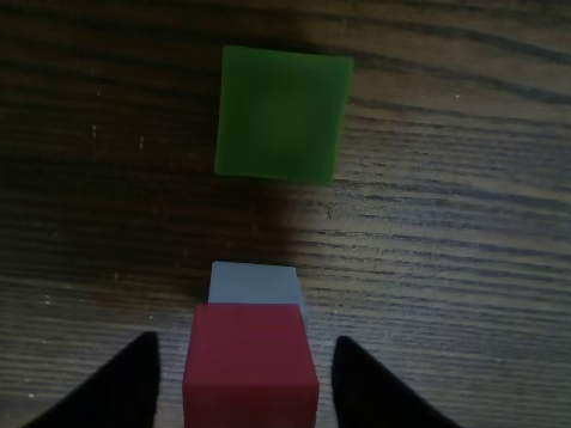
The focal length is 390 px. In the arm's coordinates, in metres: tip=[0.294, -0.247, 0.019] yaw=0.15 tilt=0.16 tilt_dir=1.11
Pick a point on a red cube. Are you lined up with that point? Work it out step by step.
Red cube: at (250, 381)
Going straight down, the gripper lands at: (238, 297)
Gap right in the image ~ 0.001 m
Gap up in the image ~ 0.013 m (measured parallel to the ground, though from here the point appears below the landing spot)
Image right, in the arm's axes = (cos(yaw), sin(yaw)) = (cos(0.15), sin(0.15)) = (0.989, 0.149)
Image up, in the arm's axes = (-sin(yaw), cos(yaw)) = (-0.149, 0.989)
Move = gap right * image right + gap up * image up = 0.001 * (0.989, 0.149) + 0.013 * (-0.149, 0.989) = (-0.001, 0.013) m
New position = tip + move = (0.294, -0.247) + (-0.001, 0.013) = (0.293, -0.234) m
Length of the move = sqrt((-0.001)**2 + 0.013**2) = 0.013 m
Lined up (within 0.02 m)? 0.013 < 0.02, so yes
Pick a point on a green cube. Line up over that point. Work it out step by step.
Green cube: at (285, 87)
Going straight down, the gripper lands at: (238, 297)
Gap right in the image ~ 0.009 m
Gap up in the image ~ 0.063 m
Image right, in the arm's axes = (cos(yaw), sin(yaw)) = (cos(0.15), sin(0.15)) = (0.989, 0.149)
Image up, in the arm's axes = (-sin(yaw), cos(yaw)) = (-0.149, 0.989)
Move = gap right * image right + gap up * image up = 0.009 * (0.989, 0.149) + 0.063 * (-0.149, 0.989) = (0.000, 0.064) m
New position = tip + move = (0.294, -0.247) + (0.000, 0.064) = (0.294, -0.183) m
Length of the move = sqrt(0.000**2 + 0.064**2) = 0.064 m
Lined up before the move (within 0.02 m)? 0.064 >= 0.02, so no
